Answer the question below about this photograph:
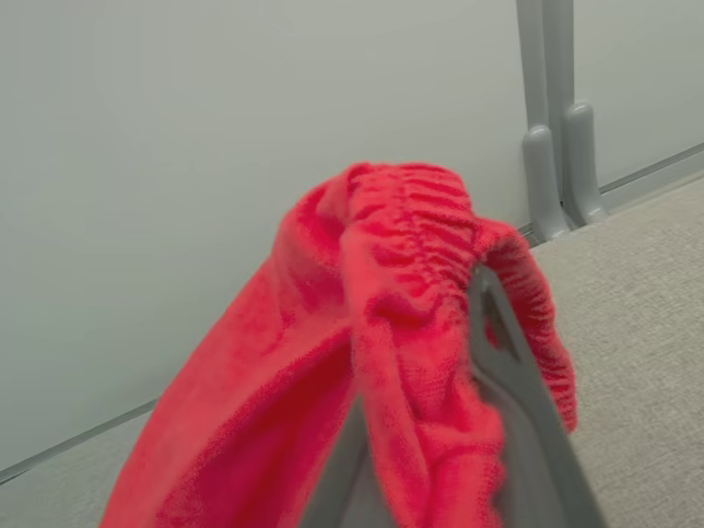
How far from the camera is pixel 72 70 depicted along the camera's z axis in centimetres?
44.8

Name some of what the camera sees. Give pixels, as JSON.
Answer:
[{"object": "garment", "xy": [249, 445]}]

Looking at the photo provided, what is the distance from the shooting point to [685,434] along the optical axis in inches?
8.81

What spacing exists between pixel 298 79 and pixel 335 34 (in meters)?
0.052

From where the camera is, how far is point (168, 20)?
440 mm

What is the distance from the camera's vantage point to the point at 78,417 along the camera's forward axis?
69.3 cm

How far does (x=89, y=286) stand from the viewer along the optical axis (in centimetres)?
58.0

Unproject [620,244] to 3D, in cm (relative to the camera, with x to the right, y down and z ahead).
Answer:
(16.9, -1.3, 31.3)

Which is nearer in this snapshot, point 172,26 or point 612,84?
point 172,26

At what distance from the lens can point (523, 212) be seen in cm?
67.9

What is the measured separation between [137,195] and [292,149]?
0.150m

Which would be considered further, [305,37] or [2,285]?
[2,285]

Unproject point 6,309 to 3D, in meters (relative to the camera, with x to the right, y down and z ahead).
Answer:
(-0.337, 0.045, 0.571)

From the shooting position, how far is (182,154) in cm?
51.6

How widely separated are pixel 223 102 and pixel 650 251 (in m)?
0.379

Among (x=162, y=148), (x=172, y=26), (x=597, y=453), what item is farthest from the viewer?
(x=162, y=148)

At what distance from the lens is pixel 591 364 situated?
0.862 ft

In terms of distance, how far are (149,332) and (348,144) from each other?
31.3cm
